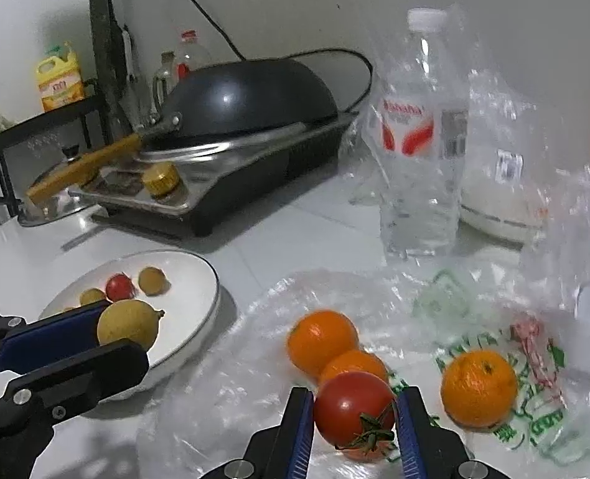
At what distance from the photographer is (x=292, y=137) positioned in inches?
19.85

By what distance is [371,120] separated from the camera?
41.3cm

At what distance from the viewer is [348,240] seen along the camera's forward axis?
400 millimetres

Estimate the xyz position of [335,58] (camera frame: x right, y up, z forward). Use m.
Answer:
(0.066, 0.349, 0.673)

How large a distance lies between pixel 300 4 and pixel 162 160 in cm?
44.0

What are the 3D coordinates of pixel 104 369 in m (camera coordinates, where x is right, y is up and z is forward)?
(-0.067, -0.041, 0.115)

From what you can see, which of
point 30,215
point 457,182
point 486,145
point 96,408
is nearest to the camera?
point 96,408

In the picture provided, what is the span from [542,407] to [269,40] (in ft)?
2.636

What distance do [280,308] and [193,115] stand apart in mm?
382

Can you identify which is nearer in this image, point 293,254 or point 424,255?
point 424,255

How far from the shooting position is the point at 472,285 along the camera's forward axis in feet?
0.773

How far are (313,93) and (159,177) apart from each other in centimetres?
29.2

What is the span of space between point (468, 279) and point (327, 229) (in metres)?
0.209

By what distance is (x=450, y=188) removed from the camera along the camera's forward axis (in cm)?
28.9

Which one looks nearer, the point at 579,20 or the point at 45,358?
the point at 45,358

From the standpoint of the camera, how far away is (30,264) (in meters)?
0.472

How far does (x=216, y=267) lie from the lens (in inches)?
15.02

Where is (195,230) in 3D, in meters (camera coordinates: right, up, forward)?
(-0.117, 0.013, 0.441)

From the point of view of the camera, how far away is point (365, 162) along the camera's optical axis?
0.447 m

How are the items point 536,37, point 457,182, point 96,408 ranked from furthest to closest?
point 536,37, point 457,182, point 96,408

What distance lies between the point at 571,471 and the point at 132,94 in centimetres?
126.1

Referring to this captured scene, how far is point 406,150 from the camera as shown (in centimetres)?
28.2

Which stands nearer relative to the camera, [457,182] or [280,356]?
[280,356]
